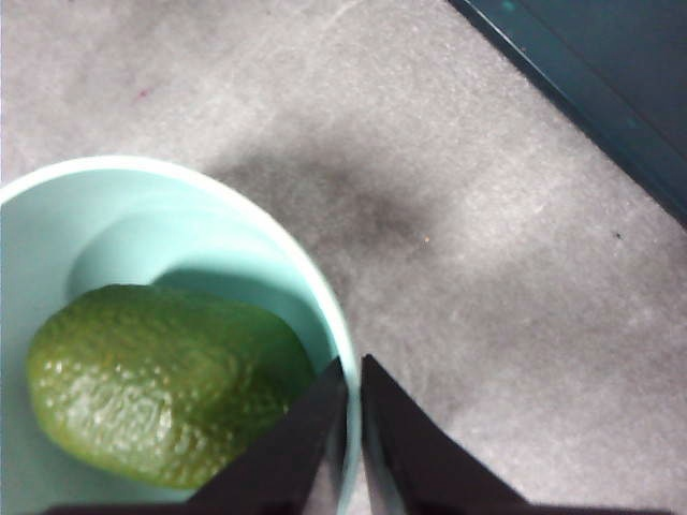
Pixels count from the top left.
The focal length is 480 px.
Tell me the distance from the viewpoint to point (454, 381). [cm] Just the number.
15.9
What's the depth to point (165, 256), in cm? Just the number.
15.6
In this picture, how far from the camera is point (632, 365), in cm? Just the number.
14.9
What's the range from the camera to point (310, 178), in cm? Just the number.
16.1
Along the viewing direction, how far away is point (151, 39), in cm? Just the number.
16.7
how far away is point (56, 27) from the camera in this shot
[cm] Just the number.
17.3
From the camera, how far is point (271, 111), in cm? Just the number.
16.2
